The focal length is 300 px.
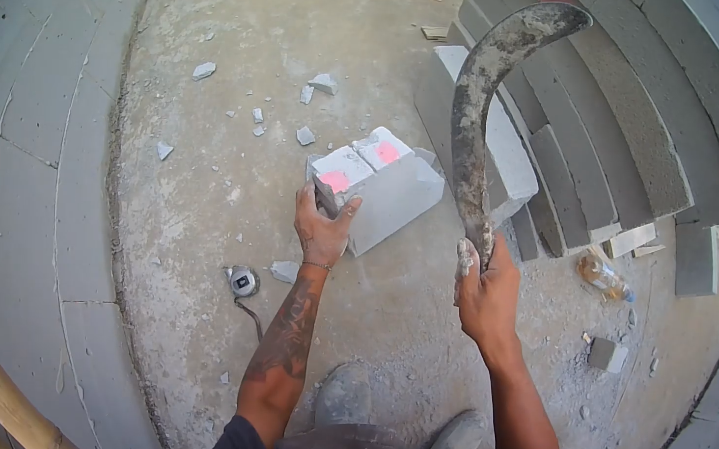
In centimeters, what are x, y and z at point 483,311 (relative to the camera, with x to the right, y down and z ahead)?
(12.2, 8.2, 26.8)

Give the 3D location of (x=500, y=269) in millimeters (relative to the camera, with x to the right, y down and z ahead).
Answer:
(140, 42, 273)

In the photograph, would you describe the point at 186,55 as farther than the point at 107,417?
Yes

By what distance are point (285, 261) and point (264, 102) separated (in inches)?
15.44

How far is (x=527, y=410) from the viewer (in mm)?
244

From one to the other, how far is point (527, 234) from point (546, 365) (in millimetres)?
313

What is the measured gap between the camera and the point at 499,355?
261 millimetres

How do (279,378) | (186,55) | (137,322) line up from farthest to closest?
1. (186,55)
2. (137,322)
3. (279,378)

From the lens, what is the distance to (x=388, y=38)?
0.720 metres

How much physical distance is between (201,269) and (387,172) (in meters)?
0.434

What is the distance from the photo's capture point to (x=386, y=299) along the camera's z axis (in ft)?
1.888

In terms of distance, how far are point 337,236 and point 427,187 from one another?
0.688 feet

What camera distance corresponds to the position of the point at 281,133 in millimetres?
645

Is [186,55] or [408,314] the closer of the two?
[408,314]

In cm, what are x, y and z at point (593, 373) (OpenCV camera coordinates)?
(61.6, 35.9, 53.1)

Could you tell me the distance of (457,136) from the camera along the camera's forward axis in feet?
0.966

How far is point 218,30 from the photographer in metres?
0.711

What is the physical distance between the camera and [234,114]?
0.655 meters

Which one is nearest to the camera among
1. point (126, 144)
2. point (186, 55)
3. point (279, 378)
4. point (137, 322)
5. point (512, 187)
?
point (279, 378)

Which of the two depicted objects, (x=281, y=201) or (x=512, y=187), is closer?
(x=512, y=187)

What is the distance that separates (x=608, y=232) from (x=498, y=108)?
0.295 m

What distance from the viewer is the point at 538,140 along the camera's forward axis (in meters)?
0.486

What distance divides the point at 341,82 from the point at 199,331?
655mm
